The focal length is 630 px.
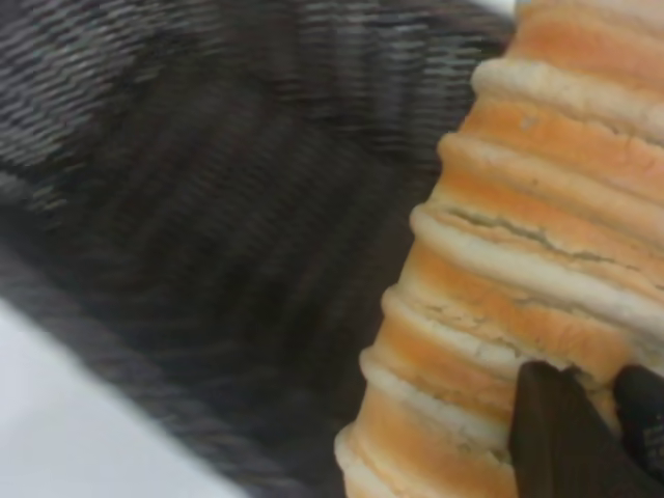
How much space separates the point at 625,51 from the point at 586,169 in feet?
0.077

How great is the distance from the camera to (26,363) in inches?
13.40

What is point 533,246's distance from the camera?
0.120 metres

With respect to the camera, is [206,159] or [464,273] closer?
[464,273]

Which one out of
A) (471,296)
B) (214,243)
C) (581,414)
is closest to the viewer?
(581,414)

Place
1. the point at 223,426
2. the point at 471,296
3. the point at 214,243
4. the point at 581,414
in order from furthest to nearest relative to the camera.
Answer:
the point at 214,243, the point at 223,426, the point at 471,296, the point at 581,414

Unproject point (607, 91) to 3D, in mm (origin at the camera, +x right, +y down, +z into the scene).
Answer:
(51, -30, 117)

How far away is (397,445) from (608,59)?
0.277ft

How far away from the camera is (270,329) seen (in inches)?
11.87

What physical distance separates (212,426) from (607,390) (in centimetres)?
11.9

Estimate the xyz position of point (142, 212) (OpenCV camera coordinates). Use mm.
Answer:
(-95, -22, 326)

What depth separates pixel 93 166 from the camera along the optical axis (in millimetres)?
338

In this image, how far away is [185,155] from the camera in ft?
1.091

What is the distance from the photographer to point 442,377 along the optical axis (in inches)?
4.86

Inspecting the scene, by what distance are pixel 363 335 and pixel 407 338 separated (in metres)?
0.170

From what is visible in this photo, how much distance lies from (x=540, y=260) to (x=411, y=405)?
37 millimetres

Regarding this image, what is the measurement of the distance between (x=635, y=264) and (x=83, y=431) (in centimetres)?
28.9

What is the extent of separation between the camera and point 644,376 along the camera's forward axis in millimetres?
118

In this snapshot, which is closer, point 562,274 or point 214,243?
point 562,274

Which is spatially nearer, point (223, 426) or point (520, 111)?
point (520, 111)

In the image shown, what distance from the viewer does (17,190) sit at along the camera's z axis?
317 mm

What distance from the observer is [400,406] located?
4.96 inches

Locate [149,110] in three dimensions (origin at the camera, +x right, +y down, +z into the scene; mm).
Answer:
(-95, -78, 342)
